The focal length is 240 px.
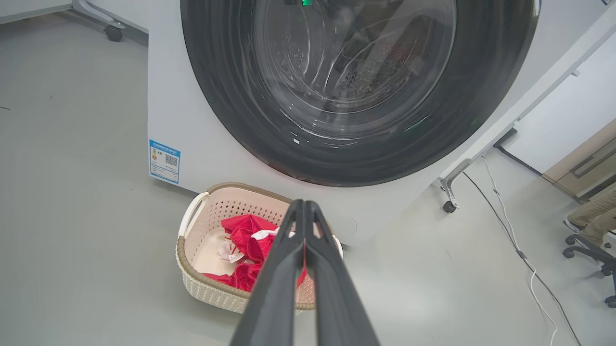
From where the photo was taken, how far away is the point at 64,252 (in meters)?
0.395

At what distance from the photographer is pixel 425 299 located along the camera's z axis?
67.5 cm

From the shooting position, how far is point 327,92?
1.354 ft

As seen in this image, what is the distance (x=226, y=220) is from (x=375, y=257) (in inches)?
17.84

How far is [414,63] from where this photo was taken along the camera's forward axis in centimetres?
35.9

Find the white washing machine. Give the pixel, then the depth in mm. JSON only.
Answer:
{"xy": [192, 139], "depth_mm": 460}

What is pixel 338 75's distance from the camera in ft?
1.300

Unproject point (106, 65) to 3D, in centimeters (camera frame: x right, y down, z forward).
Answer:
(-71.5, -38.8, 79.2)

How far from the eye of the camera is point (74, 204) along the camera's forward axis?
0.453 meters

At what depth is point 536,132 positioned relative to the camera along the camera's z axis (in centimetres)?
256.4

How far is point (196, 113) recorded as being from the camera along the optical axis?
42.1 centimetres

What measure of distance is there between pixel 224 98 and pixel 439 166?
40.9 centimetres

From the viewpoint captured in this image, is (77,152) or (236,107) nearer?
(236,107)

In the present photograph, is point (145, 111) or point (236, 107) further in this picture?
point (145, 111)

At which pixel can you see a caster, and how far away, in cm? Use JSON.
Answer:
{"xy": [449, 207], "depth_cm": 110.9}

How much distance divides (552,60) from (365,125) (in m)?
0.277

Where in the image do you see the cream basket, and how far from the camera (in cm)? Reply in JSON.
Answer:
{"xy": [197, 283], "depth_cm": 32.1}

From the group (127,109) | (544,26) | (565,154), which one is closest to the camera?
(544,26)

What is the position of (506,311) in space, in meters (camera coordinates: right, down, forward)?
(0.694, 0.480, 0.799)

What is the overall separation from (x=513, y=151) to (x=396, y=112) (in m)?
3.303

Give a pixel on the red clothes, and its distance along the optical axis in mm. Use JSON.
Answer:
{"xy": [248, 230], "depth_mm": 476}
